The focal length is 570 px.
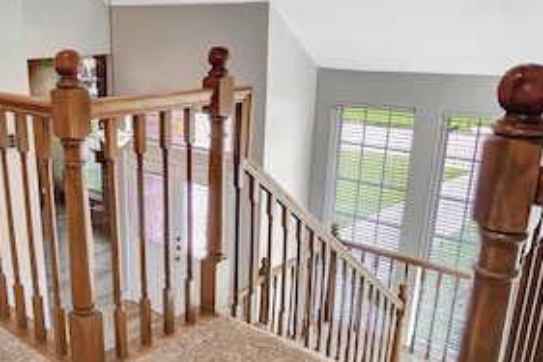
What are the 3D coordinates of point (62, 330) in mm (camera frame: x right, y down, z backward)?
(-727, 517, -1872)

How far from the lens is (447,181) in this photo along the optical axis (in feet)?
21.6

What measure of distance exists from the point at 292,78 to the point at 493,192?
590 cm

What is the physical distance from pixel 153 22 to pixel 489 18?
387 cm

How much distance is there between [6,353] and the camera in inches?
74.5

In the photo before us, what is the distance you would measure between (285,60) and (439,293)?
9.90 feet

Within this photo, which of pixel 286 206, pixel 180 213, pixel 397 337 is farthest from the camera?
pixel 180 213

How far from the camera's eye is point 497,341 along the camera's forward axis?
102 centimetres

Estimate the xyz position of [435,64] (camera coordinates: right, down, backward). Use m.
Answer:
(1.62, -1.17, -6.25)

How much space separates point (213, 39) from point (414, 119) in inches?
95.7

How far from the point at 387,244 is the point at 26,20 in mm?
5114

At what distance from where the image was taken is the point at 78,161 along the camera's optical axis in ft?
5.37

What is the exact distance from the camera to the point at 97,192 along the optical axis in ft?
28.8

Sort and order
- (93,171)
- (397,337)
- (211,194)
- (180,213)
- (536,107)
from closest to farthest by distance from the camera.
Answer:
(536,107)
(211,194)
(397,337)
(180,213)
(93,171)

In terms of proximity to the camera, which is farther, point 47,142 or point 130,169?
point 130,169

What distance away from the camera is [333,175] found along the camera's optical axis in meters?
7.30

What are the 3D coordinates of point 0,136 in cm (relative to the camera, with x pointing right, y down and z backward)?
(-92, -15, -183)

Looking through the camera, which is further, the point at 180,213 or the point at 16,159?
the point at 180,213

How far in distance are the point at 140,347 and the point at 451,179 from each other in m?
5.18

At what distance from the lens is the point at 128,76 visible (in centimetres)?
760

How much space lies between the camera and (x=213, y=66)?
7.15 ft

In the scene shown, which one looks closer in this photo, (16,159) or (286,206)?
(286,206)

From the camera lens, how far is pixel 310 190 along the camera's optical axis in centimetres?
743
